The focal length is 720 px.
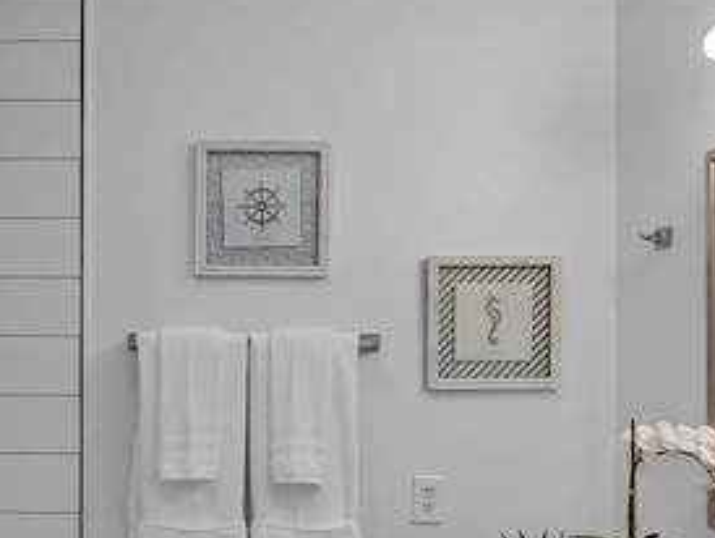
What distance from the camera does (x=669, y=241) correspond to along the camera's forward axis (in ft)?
5.65

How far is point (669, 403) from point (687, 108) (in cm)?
63

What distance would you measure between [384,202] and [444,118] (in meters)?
0.25

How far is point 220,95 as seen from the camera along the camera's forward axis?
5.88 feet

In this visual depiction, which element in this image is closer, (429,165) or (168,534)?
(168,534)

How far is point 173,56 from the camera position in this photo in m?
1.78

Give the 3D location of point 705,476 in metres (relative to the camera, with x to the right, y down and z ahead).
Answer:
(0.68, 0.42, 1.54)

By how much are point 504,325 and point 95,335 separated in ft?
3.31

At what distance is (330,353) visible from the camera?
5.57 feet

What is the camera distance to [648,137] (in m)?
1.81

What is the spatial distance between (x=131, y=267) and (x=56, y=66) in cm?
52

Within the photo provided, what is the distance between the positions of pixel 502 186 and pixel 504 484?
0.74 meters

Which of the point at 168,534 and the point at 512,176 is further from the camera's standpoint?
the point at 512,176

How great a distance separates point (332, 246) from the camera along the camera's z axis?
5.91ft

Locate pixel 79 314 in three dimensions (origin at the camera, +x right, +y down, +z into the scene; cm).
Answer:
(-68, 11, 167)

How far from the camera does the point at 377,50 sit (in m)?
1.87

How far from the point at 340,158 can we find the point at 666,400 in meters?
0.93

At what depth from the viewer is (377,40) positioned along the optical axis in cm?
187

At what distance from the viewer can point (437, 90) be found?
6.17ft

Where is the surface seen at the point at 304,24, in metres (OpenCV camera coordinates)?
(-0.15, -0.59, 1.84)
